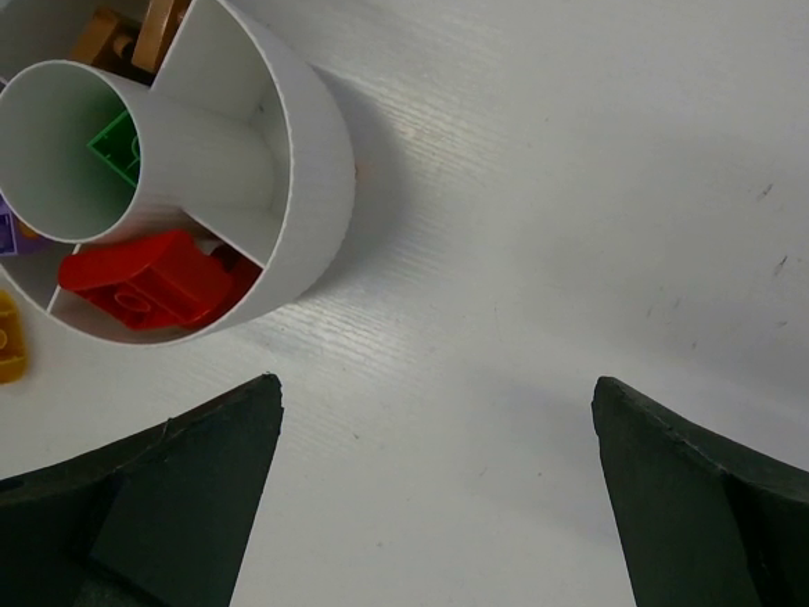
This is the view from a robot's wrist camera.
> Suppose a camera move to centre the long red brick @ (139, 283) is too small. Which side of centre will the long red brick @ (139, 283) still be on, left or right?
left
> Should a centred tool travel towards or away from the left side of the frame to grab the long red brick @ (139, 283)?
towards
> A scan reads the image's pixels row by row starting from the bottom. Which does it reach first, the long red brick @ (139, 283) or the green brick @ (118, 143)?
the long red brick
